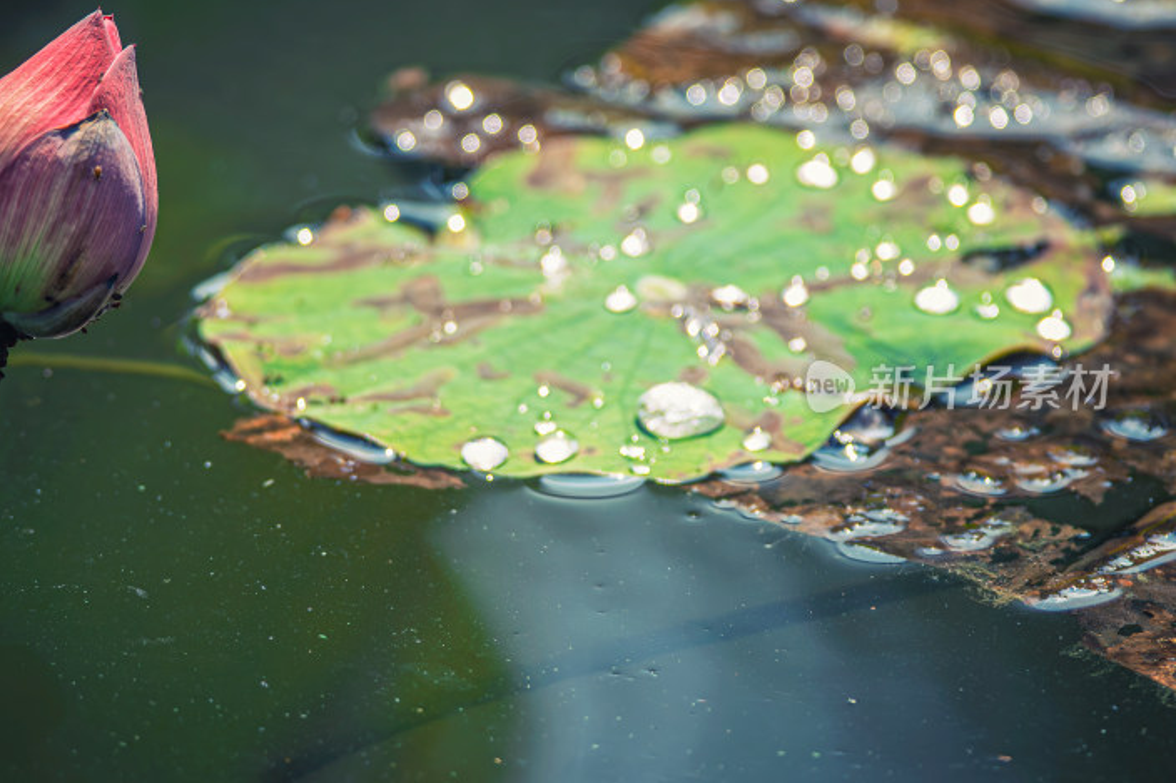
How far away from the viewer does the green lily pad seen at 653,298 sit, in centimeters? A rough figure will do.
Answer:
Looks like 66 cm.
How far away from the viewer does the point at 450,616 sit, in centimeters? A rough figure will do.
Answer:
Looks like 55 cm.
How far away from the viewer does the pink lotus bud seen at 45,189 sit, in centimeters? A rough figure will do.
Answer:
Looks like 45 cm.
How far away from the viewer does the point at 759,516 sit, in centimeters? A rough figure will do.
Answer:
Looks like 59 cm.
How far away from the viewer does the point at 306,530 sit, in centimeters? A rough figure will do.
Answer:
Looks like 58 cm.
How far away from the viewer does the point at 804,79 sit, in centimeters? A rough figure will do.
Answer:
Looks like 86 cm.
